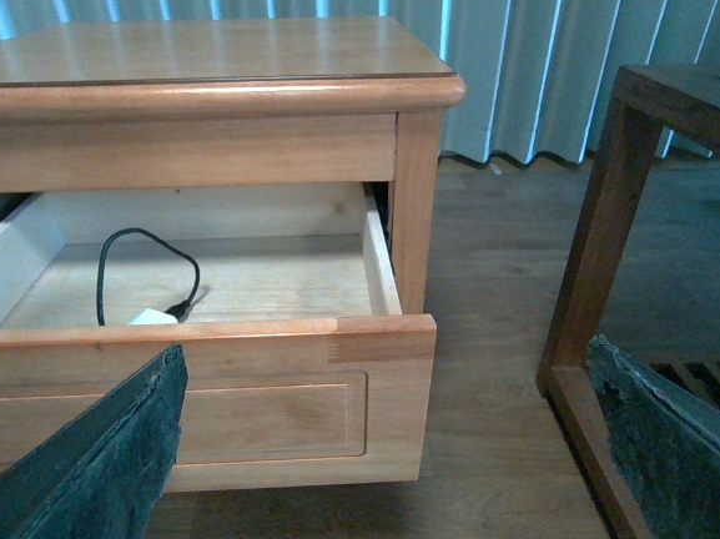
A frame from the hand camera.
Query: What lateral and vertical jog brings the TCP onto the line toward the drawer at pixel (310, 367)? A rough figure will do. Tell me briefly.
Result: Translate 3 cm to the left and 13 cm down.
Query: How far does the hand need to go straight ahead to be even with the drawer at pixel (310, 367)? A rough figure will do. Tell me briefly.
Result: 14 cm in the pointing direction.
